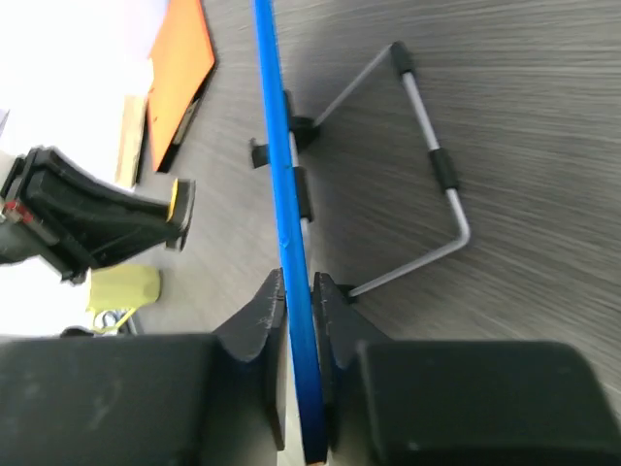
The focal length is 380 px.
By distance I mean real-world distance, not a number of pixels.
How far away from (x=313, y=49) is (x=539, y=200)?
0.248 metres

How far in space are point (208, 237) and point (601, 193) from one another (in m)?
0.430

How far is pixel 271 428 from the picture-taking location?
75mm

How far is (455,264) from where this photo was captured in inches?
8.55

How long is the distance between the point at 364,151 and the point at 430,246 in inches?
3.62

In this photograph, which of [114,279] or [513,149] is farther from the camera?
[114,279]

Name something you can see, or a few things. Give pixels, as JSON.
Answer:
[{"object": "wire stand", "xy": [445, 170]}]

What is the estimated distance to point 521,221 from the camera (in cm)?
19.0

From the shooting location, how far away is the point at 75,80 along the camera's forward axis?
0.807 m

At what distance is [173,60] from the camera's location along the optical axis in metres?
0.667

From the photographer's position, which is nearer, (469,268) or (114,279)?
(469,268)

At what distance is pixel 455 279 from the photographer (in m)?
0.216

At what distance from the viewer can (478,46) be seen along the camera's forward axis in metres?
0.216

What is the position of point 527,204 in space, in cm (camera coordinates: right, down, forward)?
(10.8, -1.4, 18.9)

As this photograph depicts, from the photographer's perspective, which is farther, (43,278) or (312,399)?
(43,278)

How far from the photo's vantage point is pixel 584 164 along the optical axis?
170 mm

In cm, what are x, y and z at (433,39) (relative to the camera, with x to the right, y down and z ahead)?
(7.8, -12.4, 24.2)

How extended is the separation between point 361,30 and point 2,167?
0.292 meters
